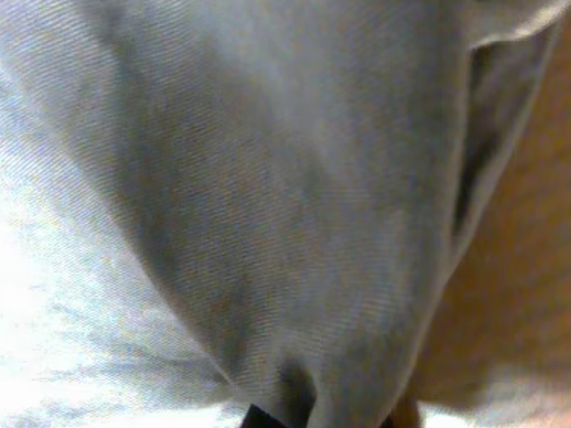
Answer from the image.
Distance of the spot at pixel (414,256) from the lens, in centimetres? About 9 centimetres
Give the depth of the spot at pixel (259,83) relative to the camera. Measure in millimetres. About 89 millimetres
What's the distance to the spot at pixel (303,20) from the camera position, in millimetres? About 83 millimetres
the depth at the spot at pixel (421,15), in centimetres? About 8 centimetres
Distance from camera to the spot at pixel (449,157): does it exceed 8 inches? No
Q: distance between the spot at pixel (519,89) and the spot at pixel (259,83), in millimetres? About 45 millimetres
